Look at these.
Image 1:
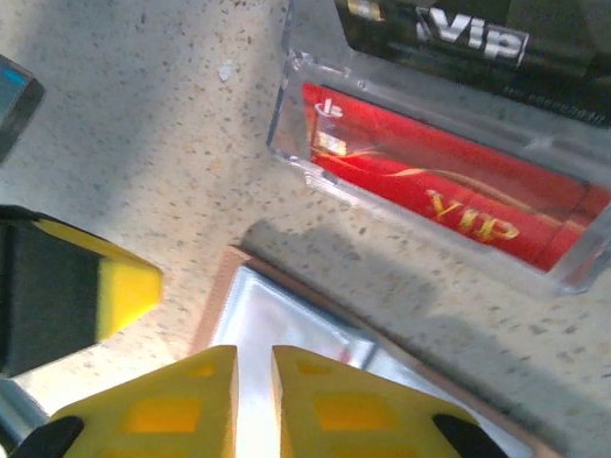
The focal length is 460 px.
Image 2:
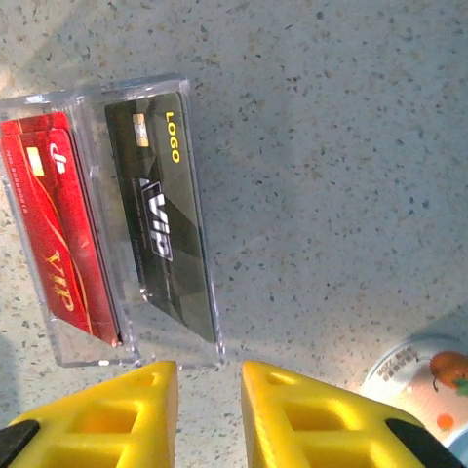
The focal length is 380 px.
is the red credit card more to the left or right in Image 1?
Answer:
right
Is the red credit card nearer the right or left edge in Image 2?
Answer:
left
